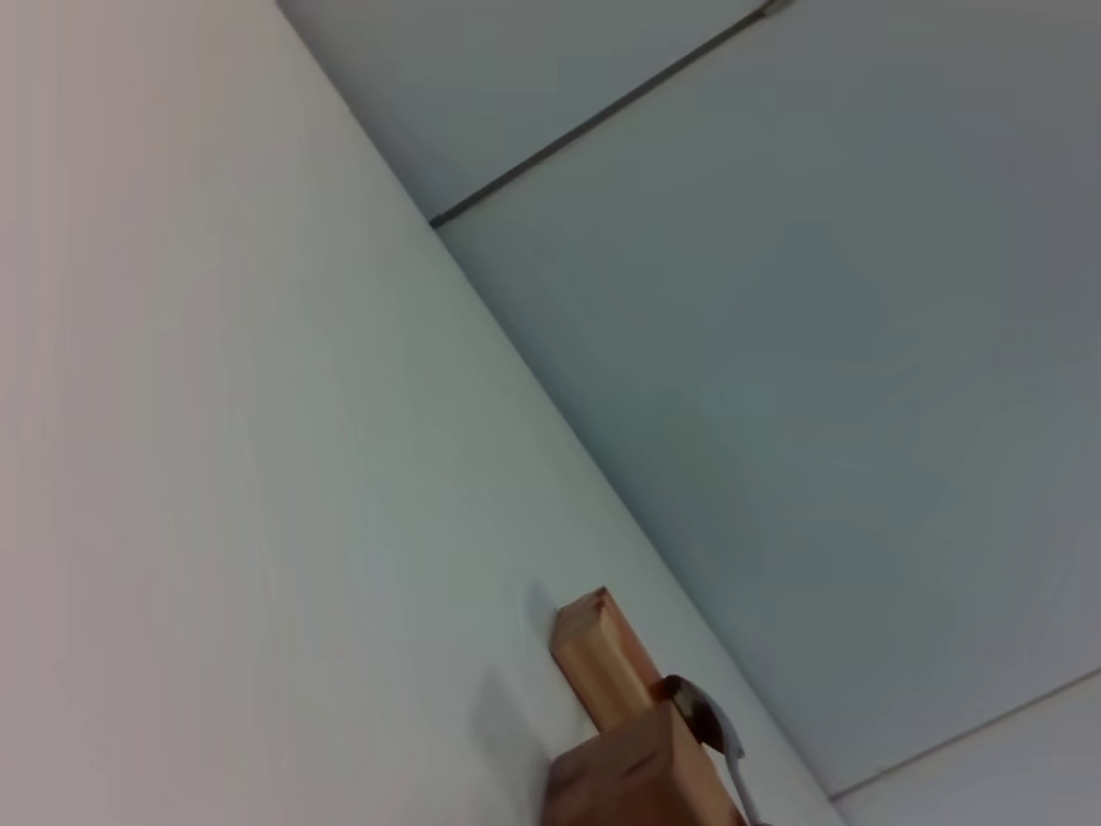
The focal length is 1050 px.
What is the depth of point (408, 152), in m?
0.443
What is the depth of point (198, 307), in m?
0.190
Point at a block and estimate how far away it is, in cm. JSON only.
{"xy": [644, 773], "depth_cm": 19.3}
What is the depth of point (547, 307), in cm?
47.4
